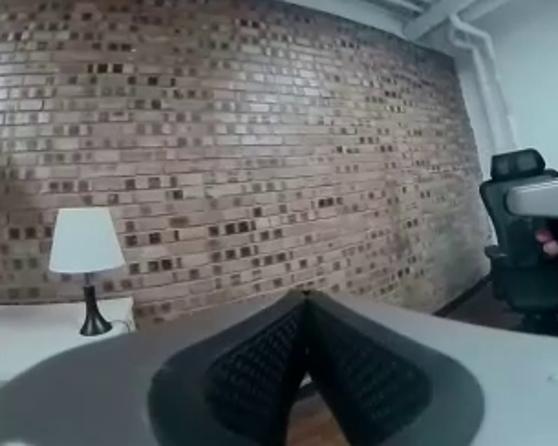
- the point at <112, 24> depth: 3 feet
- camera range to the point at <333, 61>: 5 feet
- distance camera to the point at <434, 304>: 6 feet
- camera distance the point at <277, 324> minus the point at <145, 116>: -3 feet
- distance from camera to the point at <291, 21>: 5 feet
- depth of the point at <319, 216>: 5 feet
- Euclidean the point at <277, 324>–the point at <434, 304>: 8 feet
